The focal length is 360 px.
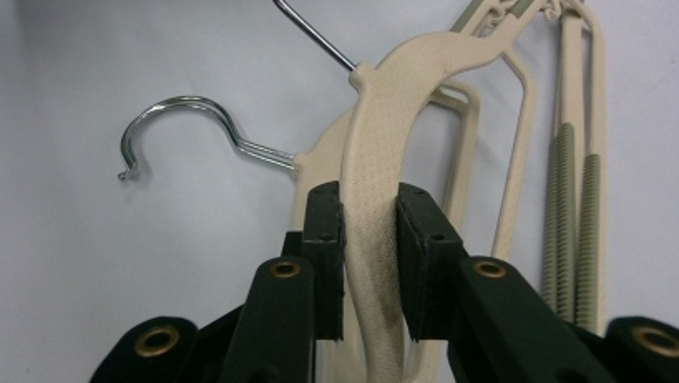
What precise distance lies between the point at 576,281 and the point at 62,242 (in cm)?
20.6

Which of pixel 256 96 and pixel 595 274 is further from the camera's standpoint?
pixel 256 96

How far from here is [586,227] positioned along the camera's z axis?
162mm

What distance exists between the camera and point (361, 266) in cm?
8.5

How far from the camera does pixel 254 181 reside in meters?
0.160

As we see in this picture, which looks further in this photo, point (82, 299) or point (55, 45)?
point (55, 45)

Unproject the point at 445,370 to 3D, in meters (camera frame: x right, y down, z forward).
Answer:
(0.034, 0.057, 0.115)

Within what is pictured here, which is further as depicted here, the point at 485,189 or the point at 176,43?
the point at 176,43

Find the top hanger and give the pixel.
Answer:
(382, 158)

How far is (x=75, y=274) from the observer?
131mm

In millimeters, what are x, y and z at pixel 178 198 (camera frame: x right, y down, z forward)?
(-68, 3, 151)

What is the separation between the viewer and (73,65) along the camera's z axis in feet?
0.587

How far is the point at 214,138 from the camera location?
0.168 metres

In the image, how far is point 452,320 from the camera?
0.071m

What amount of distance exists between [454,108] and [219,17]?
145 mm

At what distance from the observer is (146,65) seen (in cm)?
18.5

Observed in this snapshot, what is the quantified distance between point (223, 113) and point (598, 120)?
0.678 feet

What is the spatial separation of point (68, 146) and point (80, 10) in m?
0.095
